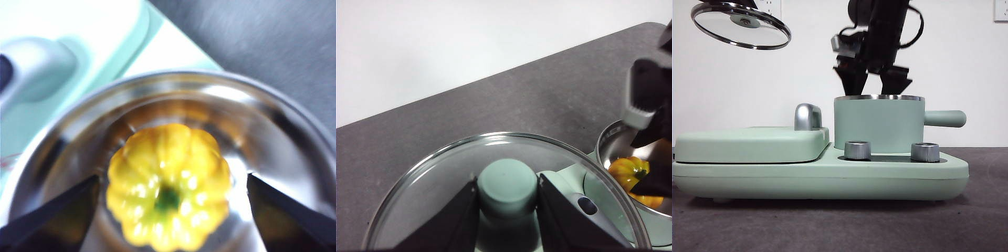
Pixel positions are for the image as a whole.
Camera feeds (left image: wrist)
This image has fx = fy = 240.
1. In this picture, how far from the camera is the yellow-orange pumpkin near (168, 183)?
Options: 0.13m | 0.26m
0.13m
